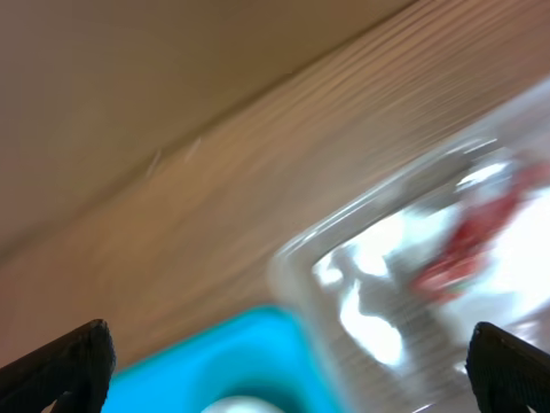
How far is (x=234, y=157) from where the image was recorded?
0.402 metres

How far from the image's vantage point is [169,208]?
1.375ft

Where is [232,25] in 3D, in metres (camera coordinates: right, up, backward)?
(-0.034, 0.145, -0.299)

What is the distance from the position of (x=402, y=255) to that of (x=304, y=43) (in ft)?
0.720

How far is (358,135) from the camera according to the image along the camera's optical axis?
1.194 feet

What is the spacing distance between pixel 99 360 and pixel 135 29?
245 millimetres

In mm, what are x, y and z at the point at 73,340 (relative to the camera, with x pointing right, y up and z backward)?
(-43, -29, -82)

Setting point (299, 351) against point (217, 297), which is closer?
point (299, 351)

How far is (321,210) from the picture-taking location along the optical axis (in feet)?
1.201

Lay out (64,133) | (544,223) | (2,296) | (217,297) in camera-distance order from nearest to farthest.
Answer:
(544,223) → (64,133) → (217,297) → (2,296)

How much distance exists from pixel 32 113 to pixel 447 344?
391mm

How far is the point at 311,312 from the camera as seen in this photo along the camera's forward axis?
353mm

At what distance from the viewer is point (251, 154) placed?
15.61 inches

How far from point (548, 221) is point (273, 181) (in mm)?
242

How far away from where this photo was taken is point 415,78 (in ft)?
1.158

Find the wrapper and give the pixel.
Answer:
(476, 230)

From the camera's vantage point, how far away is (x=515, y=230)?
0.924ft

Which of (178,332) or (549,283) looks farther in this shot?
(178,332)
